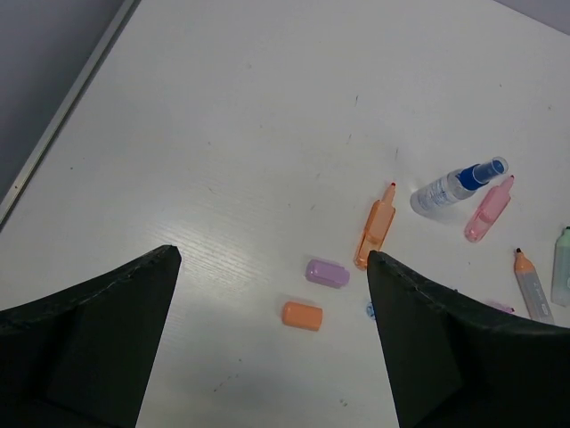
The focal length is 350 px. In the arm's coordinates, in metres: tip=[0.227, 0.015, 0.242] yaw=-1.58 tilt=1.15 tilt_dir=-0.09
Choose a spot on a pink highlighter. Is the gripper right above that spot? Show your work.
Pink highlighter: at (497, 198)
Where the gripper would land: (239, 288)
Error right in the image: about 0.319 m
Error up in the image: about 0.117 m
Image right, in the arm's axes = (cos(yaw), sin(yaw)) = (cos(-1.58), sin(-1.58)) = (-0.009, -1.000)
Image up, in the arm's axes = (-sin(yaw), cos(yaw)) = (1.000, -0.009)
Move = error right * image right + error up * image up = 0.319 * (-0.009, -1.000) + 0.117 * (1.000, -0.009) = (0.114, -0.320) m
Goal = tip + move = (0.227, 0.015) + (0.114, -0.320) = (0.341, -0.305) m
Length of the move = sqrt(0.114^2 + (-0.320)^2) = 0.340 m
Lined up (within 0.02 m)? 0.340 >= 0.02, so no
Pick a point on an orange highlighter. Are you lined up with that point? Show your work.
Orange highlighter: at (383, 213)
Where the gripper would land: (239, 288)
Error right in the image: about 0.161 m
Error up in the image: about 0.087 m
Image right, in the arm's axes = (cos(yaw), sin(yaw)) = (cos(-1.58), sin(-1.58)) = (-0.009, -1.000)
Image up, in the arm's axes = (-sin(yaw), cos(yaw)) = (1.000, -0.009)
Move = error right * image right + error up * image up = 0.161 * (-0.009, -1.000) + 0.087 * (1.000, -0.009) = (0.086, -0.162) m
Goal = tip + move = (0.227, 0.015) + (0.086, -0.162) = (0.313, -0.147) m
Length of the move = sqrt(0.086^2 + (-0.162)^2) = 0.183 m
Lined up (within 0.02 m)? 0.183 >= 0.02, so no
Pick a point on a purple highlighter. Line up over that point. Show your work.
Purple highlighter: at (329, 274)
Where the gripper would land: (239, 288)
Error right in the image: about 0.095 m
Error up in the image: about 0.016 m
Image right, in the arm's axes = (cos(yaw), sin(yaw)) = (cos(-1.58), sin(-1.58)) = (-0.009, -1.000)
Image up, in the arm's axes = (-sin(yaw), cos(yaw)) = (1.000, -0.009)
Move = error right * image right + error up * image up = 0.095 * (-0.009, -1.000) + 0.016 * (1.000, -0.009) = (0.015, -0.095) m
Goal = tip + move = (0.227, 0.015) + (0.015, -0.095) = (0.242, -0.080) m
Length of the move = sqrt(0.015^2 + (-0.095)^2) = 0.096 m
Lined up before the move (within 0.02 m)? 0.096 >= 0.02, so no
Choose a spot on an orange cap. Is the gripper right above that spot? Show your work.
Orange cap: at (297, 316)
Where the gripper would land: (239, 288)
Error right in the image: about 0.060 m
Error up in the image: about -0.027 m
Image right, in the arm's axes = (cos(yaw), sin(yaw)) = (cos(-1.58), sin(-1.58)) = (-0.009, -1.000)
Image up, in the arm's axes = (-sin(yaw), cos(yaw)) = (1.000, -0.009)
Move = error right * image right + error up * image up = 0.060 * (-0.009, -1.000) + (-0.027) * (1.000, -0.009) = (-0.028, -0.060) m
Goal = tip + move = (0.227, 0.015) + (-0.028, -0.060) = (0.199, -0.045) m
Length of the move = sqrt((-0.028)^2 + (-0.060)^2) = 0.066 m
Lined up (within 0.02 m)? 0.066 >= 0.02, so no
